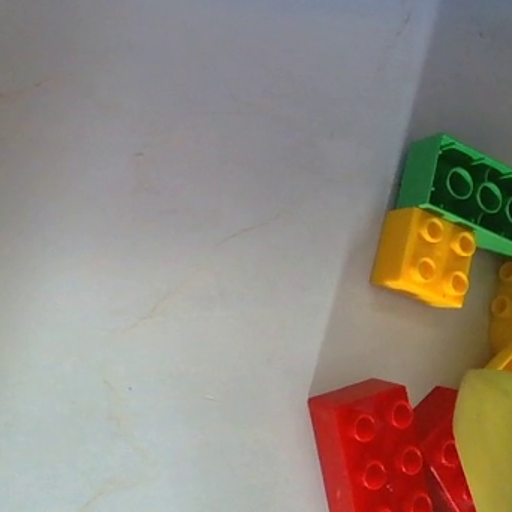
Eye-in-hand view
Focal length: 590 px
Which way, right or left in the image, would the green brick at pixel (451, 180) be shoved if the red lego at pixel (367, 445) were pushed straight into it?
right
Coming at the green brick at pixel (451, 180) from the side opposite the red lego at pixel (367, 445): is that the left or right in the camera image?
right
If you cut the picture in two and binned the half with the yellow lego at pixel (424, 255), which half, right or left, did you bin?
right
